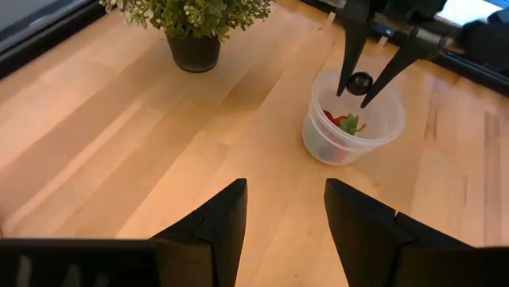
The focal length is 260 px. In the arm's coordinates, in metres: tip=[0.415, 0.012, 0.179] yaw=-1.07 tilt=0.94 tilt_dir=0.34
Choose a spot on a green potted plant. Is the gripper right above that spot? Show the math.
Green potted plant: pixel (195, 22)
Where the gripper would land: (229, 261)
Error right in the picture ≈ -0.058 m
Error up in the picture ≈ 0.178 m
Picture right, in the arm's axes = (cos(yaw), sin(yaw)) = (cos(-1.07), sin(-1.07)) = (0.480, -0.877)
Picture up, in the arm's axes = (-sin(yaw), cos(yaw)) = (0.877, 0.480)
Move = error right · picture right + error up · picture up = -0.058 · (0.480, -0.877) + 0.178 · (0.877, 0.480) = (0.128, 0.136) m
New position = tip + move = (0.415, 0.012) + (0.128, 0.136) = (0.543, 0.148) m
Distance to move = √(0.128² + 0.136²) = 0.187 m
Lined up (within 0.02 m)? 0.187 ≥ 0.02, so no
